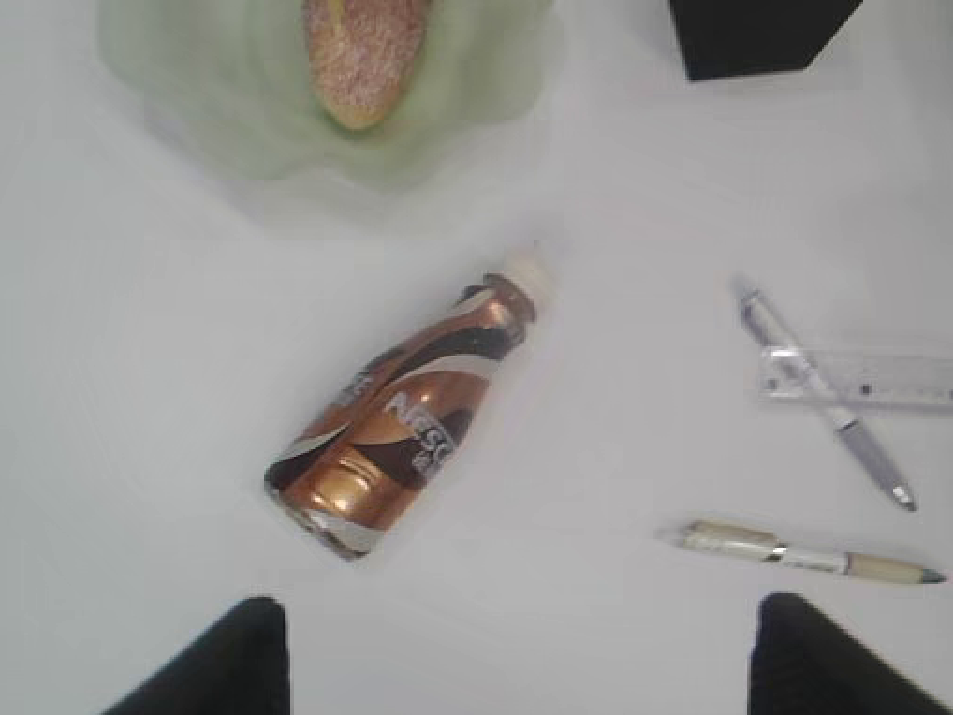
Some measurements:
Prompt: Determine the left-right offset of the bread from the fingertips. Tell me briefly.
Response: Probably 7.0 cm left.

Prompt: Should the arm shift up or down, in the image from its camera, to be aimed at the bread? Tell me briefly.
Response: Go up to aim at the bread.

Prompt: Robot self-check: advance 17 cm in gripper direction; still short of the bread?
Response: yes

